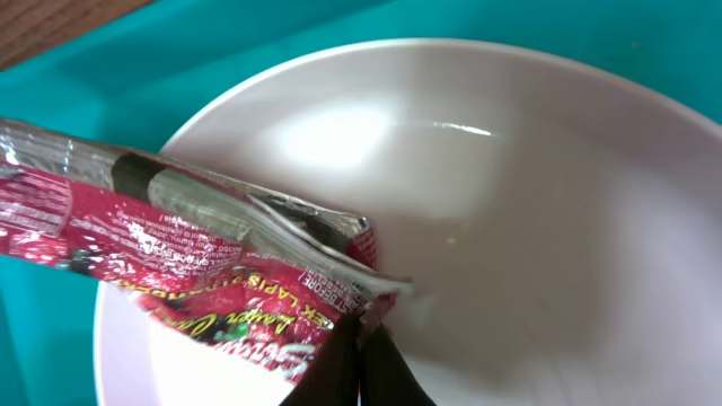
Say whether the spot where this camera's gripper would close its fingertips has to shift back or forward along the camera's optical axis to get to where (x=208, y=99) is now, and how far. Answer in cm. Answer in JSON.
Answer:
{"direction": "forward", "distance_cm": 2.1}

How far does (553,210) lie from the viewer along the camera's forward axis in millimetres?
85

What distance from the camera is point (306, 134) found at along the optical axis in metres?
0.099

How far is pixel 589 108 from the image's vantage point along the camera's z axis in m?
0.075

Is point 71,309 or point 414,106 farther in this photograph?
point 71,309

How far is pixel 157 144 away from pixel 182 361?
0.075 m

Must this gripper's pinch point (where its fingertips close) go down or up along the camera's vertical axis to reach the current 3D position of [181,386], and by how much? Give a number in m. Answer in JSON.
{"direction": "down", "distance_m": 0.029}

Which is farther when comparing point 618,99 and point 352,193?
point 352,193

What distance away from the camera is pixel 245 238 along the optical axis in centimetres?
10.2

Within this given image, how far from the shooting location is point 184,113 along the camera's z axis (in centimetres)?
11.9

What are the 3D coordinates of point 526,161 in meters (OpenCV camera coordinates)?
(0.039, -0.009, 0.085)

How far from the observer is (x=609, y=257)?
3.24 inches

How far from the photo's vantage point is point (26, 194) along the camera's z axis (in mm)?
102

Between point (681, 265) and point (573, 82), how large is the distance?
4.6cm

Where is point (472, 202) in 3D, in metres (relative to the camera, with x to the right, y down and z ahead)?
(0.028, 0.000, 0.090)

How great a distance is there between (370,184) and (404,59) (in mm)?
32

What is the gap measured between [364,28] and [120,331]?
4.79 inches

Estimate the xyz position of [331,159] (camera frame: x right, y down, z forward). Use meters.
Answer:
(-0.007, -0.011, 0.099)

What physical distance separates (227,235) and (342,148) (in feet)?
0.132

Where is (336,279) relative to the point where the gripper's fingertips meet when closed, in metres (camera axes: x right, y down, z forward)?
(-0.005, -0.014, 0.004)

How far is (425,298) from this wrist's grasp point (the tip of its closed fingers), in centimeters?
2.1

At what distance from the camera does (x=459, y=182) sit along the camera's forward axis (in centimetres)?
9.0

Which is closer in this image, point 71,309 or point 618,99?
point 618,99

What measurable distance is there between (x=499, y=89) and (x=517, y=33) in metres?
0.015

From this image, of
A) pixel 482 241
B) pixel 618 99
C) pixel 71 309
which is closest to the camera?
pixel 618 99

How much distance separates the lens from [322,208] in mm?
104

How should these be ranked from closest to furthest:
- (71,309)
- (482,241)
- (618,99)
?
(618,99), (482,241), (71,309)
